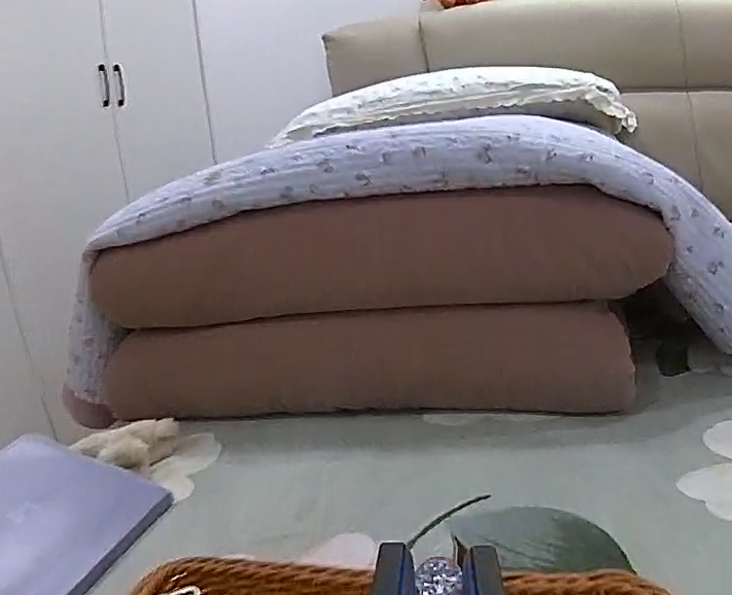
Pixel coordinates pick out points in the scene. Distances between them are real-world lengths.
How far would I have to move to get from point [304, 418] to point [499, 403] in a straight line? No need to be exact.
210 mm
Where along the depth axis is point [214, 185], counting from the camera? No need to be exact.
654 mm
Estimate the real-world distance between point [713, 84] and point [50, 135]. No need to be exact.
1655 mm
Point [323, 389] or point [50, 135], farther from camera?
point [50, 135]
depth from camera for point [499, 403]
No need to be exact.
595 mm
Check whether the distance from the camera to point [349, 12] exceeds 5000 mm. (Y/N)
N
